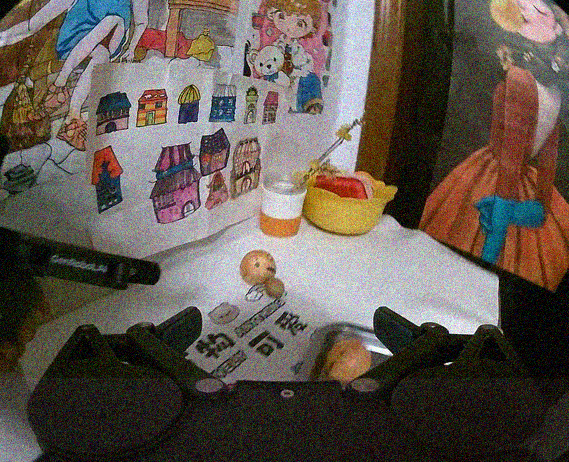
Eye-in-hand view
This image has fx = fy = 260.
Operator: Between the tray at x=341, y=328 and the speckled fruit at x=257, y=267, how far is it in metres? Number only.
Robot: 0.141
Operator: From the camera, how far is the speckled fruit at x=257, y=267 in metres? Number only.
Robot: 0.368
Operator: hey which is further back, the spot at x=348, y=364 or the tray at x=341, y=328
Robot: tray at x=341, y=328
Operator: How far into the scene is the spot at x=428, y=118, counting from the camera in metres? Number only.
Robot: 0.666
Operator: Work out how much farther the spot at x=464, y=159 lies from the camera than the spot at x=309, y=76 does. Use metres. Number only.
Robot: 0.166
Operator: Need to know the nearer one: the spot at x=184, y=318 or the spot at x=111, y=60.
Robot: spot at x=184, y=318
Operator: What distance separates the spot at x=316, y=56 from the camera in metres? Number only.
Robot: 0.464
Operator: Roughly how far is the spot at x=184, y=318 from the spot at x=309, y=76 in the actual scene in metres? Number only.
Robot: 0.545
